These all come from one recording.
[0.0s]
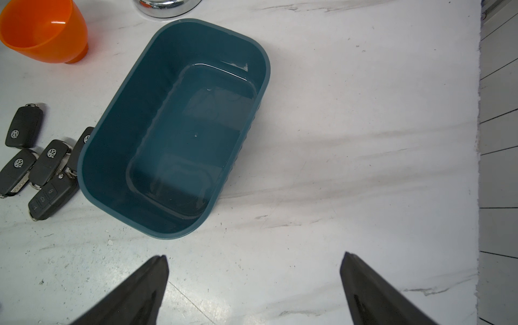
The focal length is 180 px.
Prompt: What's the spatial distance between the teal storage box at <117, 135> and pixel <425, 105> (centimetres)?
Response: 44.5 cm

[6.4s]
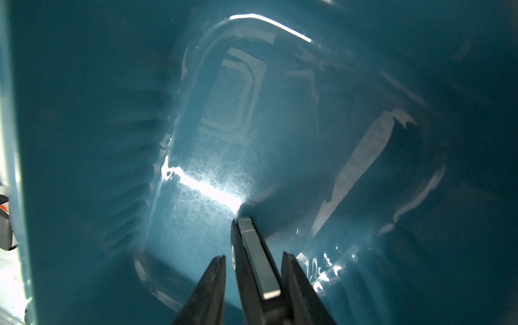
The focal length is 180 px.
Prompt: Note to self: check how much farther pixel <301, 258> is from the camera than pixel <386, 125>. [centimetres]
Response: 3.9 cm

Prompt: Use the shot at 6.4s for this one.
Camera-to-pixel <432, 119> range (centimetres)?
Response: 8.1 cm

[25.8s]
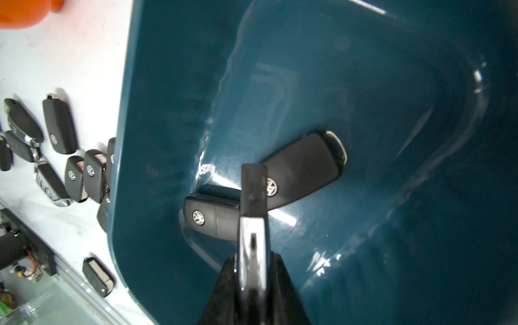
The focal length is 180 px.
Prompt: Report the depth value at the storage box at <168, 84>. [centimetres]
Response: 10.4 cm

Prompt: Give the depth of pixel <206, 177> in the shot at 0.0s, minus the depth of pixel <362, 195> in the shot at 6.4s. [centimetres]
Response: 15.9 cm

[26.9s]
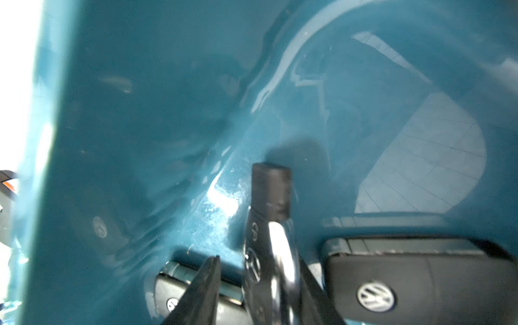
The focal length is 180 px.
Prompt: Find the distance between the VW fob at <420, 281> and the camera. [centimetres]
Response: 7.1 cm

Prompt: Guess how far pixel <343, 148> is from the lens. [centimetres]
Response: 7.8 cm

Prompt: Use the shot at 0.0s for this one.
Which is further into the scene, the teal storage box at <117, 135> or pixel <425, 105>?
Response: Pixel <425, 105>

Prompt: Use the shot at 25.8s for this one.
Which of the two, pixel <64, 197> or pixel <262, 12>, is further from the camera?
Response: Pixel <64, 197>

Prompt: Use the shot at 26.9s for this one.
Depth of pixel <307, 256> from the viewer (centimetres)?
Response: 9.6 cm

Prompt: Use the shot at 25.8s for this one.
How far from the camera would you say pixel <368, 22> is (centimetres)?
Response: 9.6 cm

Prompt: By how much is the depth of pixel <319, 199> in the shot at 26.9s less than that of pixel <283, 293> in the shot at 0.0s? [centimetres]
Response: 14.0 cm

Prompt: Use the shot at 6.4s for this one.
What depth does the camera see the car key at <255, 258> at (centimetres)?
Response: 8.8 cm

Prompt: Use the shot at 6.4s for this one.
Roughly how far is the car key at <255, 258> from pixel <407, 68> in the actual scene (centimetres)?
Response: 10.1 cm

